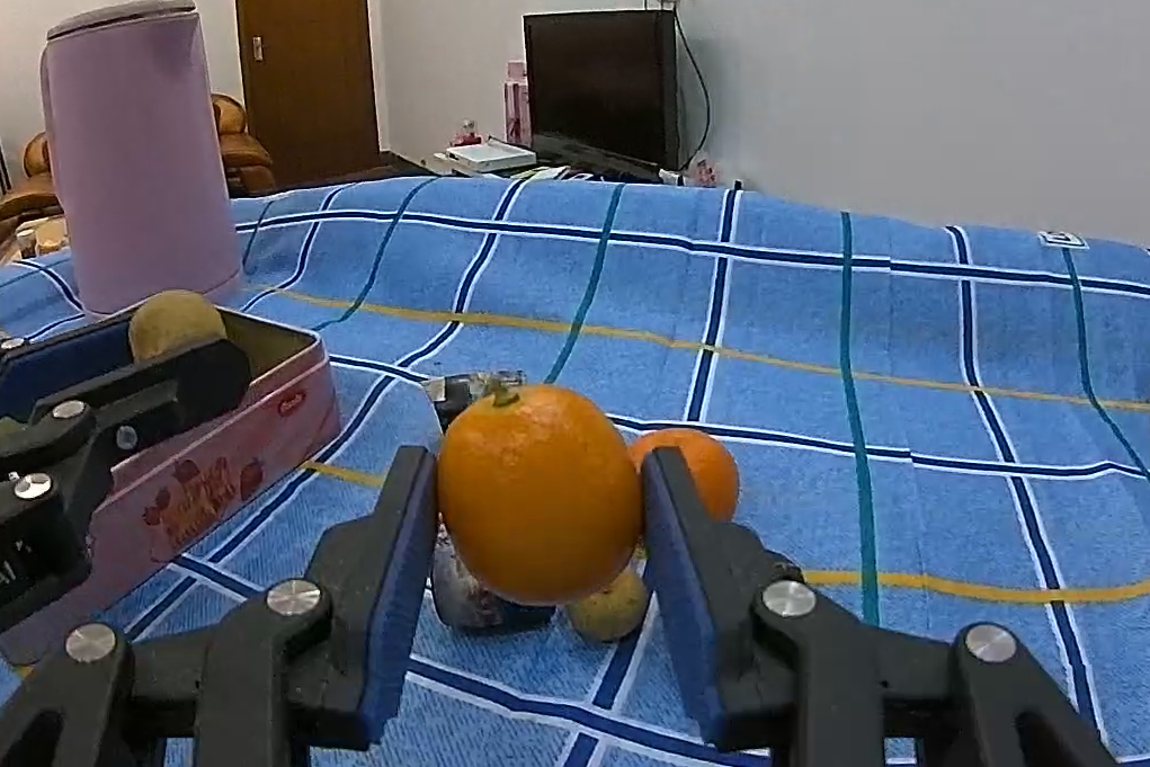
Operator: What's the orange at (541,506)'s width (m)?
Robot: 0.033 m
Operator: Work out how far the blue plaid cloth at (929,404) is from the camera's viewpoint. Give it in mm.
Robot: 305 mm
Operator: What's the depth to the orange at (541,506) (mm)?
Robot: 106 mm
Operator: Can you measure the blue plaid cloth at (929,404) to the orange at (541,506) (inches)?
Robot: 11.1 in
